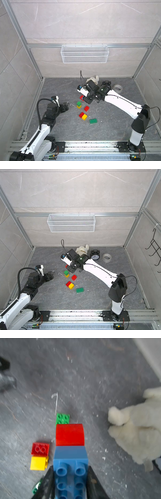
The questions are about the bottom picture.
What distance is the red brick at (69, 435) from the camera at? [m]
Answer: 0.10 metres
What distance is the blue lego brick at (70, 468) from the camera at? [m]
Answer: 0.08 metres
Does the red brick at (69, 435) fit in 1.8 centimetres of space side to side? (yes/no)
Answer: no
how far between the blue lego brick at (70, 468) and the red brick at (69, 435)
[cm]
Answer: 3 centimetres
